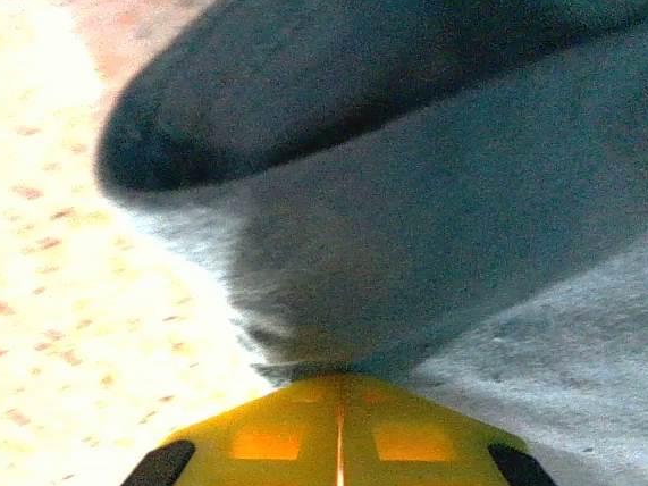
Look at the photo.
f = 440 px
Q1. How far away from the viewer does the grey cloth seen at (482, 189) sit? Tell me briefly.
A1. The grey cloth seen at (482, 189) appears at a camera distance of 7.4 cm.

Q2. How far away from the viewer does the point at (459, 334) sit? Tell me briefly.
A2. The point at (459, 334) appears at a camera distance of 9.1 cm.

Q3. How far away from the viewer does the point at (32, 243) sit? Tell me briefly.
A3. The point at (32, 243) appears at a camera distance of 7.7 cm.

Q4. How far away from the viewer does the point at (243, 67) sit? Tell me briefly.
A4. The point at (243, 67) appears at a camera distance of 6.5 cm.

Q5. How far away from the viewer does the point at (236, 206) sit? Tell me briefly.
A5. The point at (236, 206) appears at a camera distance of 7.1 cm.

